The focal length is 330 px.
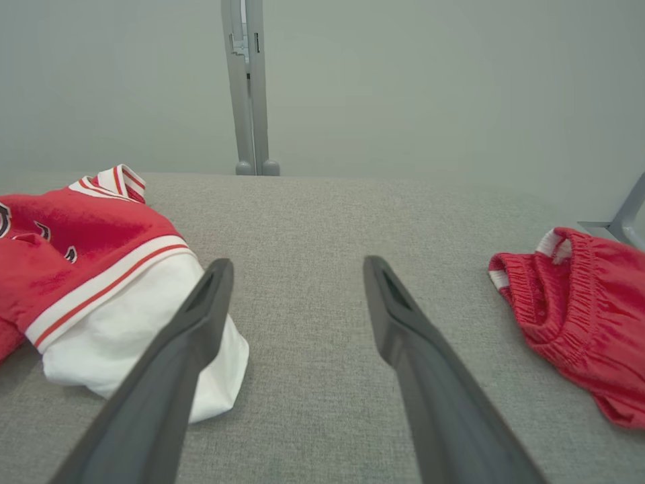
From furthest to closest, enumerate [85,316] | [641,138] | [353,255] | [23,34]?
1. [641,138]
2. [23,34]
3. [353,255]
4. [85,316]

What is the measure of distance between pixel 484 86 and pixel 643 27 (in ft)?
0.937

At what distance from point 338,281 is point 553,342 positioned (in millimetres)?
145

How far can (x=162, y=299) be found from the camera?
19.5cm

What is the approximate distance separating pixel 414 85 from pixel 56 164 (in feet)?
2.631

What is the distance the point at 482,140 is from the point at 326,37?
385mm

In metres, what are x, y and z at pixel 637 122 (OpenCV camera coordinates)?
(0.645, -0.246, 0.718)

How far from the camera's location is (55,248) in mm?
230

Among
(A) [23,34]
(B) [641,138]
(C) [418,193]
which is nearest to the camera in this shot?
(C) [418,193]

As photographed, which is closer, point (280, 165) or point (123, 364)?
point (123, 364)

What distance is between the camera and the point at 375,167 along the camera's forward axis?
75.7 centimetres

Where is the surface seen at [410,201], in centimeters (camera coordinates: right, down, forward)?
(9.7, -4.5, 38.5)

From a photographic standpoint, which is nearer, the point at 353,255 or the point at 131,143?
the point at 353,255

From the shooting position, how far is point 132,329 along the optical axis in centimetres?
18.5

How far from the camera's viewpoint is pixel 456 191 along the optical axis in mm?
410

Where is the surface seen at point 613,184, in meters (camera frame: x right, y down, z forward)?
(0.660, -0.131, 0.803)

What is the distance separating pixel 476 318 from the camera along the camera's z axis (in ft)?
0.849

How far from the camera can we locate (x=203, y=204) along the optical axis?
353 millimetres

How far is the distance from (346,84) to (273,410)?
24.00 inches

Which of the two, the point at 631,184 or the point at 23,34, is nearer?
the point at 23,34

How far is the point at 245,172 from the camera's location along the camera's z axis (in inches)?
29.37

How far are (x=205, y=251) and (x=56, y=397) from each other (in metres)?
0.151

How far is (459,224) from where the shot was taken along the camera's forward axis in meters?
0.356
